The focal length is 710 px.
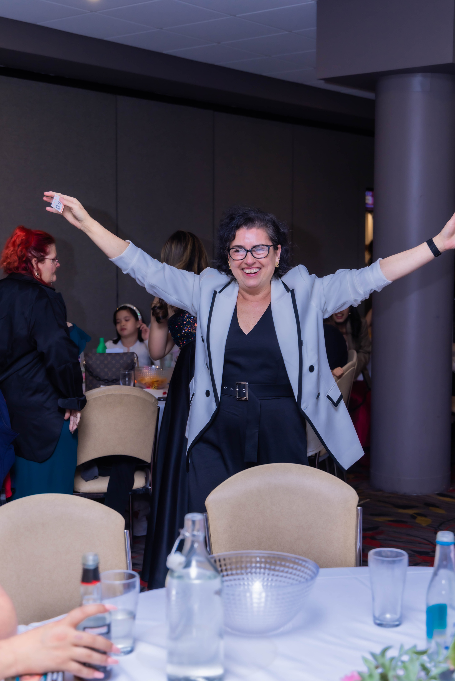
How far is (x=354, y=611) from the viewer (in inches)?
59.6

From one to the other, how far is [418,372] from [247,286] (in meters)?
2.69

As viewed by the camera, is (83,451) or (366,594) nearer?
(366,594)

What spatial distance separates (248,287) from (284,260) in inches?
9.1

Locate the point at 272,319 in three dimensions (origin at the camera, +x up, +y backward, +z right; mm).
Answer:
(76, -2533, 161)

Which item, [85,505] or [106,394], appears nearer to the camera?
[85,505]

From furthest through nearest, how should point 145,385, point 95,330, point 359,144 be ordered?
point 359,144 → point 95,330 → point 145,385

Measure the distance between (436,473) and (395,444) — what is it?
364mm

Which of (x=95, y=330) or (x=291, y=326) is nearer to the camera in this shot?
(x=291, y=326)

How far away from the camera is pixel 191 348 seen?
3.18m

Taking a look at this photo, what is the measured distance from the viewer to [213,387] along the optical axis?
2.55 m

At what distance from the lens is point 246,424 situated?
8.38 feet

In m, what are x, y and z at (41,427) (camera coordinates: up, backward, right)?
(-0.41, -3.29, -0.86)

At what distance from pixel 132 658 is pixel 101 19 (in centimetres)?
482

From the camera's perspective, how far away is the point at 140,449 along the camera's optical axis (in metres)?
3.64

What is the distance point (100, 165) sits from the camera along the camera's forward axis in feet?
20.6

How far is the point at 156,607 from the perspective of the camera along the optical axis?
5.01 ft

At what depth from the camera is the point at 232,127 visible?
7250mm

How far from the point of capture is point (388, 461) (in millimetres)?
4977

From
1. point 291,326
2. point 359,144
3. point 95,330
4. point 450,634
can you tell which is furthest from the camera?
point 359,144

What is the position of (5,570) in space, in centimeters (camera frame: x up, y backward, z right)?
(-57, -176, -55)

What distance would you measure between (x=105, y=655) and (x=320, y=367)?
1.52m

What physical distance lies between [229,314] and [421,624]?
1364 millimetres
